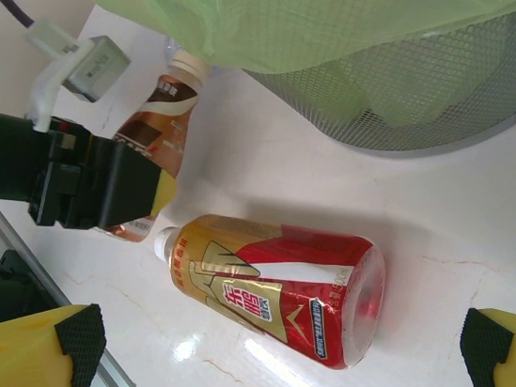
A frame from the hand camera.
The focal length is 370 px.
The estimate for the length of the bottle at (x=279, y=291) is 14 cm.
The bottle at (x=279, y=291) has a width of 7 cm.
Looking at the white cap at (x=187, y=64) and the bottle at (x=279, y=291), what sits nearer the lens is the bottle.
